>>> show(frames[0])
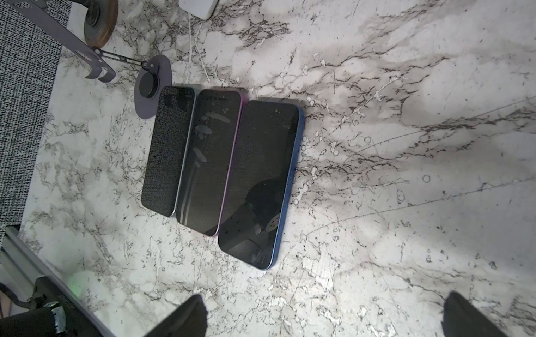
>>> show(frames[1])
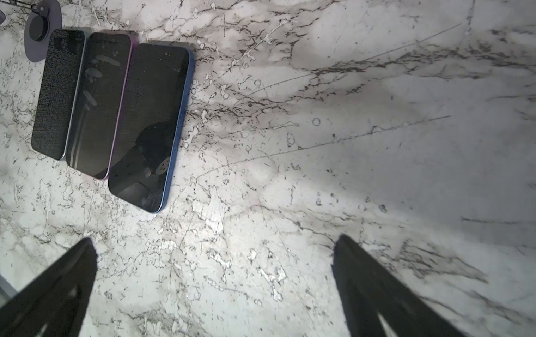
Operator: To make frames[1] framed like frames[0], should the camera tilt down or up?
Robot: up
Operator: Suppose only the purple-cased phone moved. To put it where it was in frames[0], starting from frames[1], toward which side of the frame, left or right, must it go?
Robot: right
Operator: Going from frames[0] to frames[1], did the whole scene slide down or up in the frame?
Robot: up
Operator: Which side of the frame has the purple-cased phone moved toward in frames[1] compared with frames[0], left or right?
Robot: left
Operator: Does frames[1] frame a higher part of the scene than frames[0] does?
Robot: no
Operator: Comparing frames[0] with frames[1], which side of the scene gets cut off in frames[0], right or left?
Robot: right
